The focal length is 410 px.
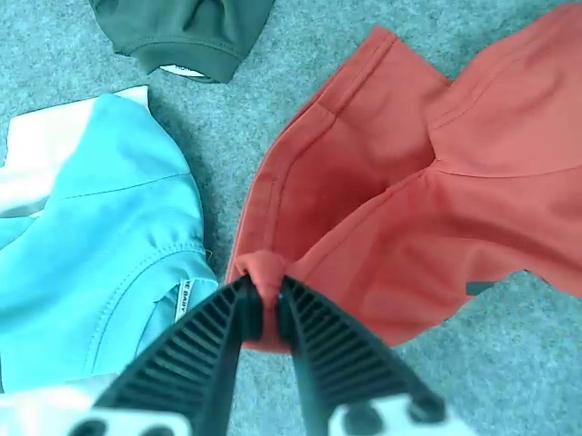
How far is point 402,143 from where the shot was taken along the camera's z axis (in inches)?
10.29

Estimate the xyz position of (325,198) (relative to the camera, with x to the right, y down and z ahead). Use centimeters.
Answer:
(2.2, -1.3, 25.1)

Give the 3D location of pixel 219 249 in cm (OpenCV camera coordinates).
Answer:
(-5.0, 2.2, 29.3)

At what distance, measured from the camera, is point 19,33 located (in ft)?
1.02

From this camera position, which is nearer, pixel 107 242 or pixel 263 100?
pixel 107 242

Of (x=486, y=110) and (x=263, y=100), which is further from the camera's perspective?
(x=263, y=100)

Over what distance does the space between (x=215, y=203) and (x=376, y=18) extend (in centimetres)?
17.1

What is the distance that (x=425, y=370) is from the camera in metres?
0.28

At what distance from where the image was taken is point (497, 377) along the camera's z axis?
27.3cm

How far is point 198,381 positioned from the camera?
86mm

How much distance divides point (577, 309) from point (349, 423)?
0.871 feet

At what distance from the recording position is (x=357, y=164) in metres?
0.26

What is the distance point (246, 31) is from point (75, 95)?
138mm

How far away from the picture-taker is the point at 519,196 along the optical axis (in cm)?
22.8

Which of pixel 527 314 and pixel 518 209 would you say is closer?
pixel 518 209

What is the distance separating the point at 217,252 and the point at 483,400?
0.674ft

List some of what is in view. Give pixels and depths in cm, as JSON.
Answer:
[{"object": "teal shirt", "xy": [101, 246], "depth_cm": 24.4}, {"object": "red shirt", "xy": [400, 201], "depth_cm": 24.4}]

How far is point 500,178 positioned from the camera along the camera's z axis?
0.762 ft
